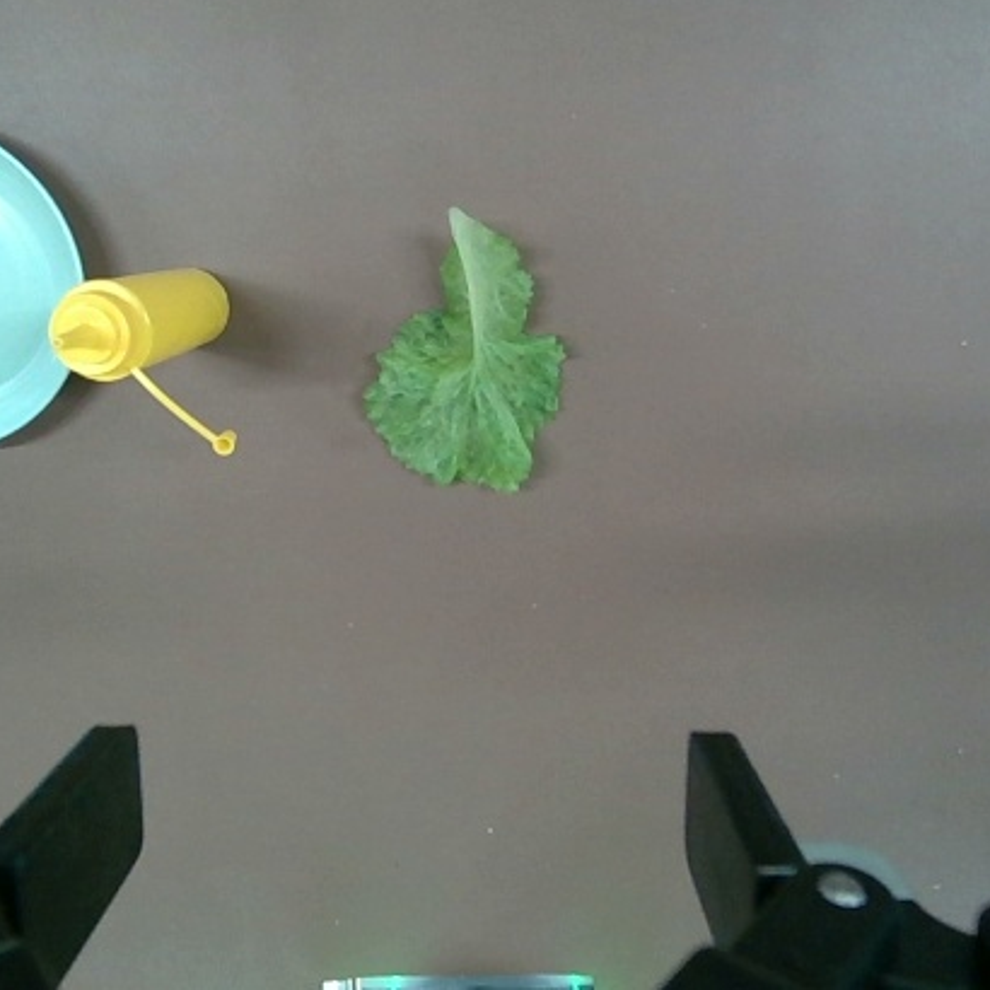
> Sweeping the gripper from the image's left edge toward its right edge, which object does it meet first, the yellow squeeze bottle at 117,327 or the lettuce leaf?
the yellow squeeze bottle
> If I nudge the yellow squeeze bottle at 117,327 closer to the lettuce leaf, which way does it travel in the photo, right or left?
right
